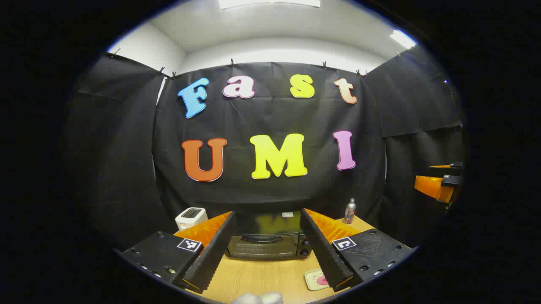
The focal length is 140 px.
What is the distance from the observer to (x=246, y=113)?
2.503 feet

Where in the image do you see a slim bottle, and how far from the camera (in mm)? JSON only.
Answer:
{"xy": [350, 211], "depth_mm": 537}

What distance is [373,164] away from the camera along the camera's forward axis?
2.418ft

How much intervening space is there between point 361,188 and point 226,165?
88.2 centimetres

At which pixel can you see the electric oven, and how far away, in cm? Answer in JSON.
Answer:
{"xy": [267, 241], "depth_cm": 33.0}

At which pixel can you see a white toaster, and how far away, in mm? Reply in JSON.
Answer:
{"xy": [191, 218], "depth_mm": 488}

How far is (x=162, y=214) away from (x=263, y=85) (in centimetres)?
119.1

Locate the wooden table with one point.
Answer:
(262, 277)

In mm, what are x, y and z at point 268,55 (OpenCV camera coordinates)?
(-7, -941, 818)

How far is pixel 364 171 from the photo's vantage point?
29.14 inches

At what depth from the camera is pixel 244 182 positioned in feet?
2.366

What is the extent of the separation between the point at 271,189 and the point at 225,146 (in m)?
0.377

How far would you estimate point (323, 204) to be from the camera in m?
0.728

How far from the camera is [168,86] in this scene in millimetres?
721

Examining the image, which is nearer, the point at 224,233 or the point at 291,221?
the point at 224,233

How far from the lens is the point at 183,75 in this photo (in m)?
0.751

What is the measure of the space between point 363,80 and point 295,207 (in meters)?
1.256

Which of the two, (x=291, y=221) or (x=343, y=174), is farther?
(x=343, y=174)

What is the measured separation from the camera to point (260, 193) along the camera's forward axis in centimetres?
71.6

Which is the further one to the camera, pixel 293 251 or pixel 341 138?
pixel 341 138

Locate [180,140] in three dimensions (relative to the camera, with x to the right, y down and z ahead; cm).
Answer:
(-56.7, -10.7, 72.4)
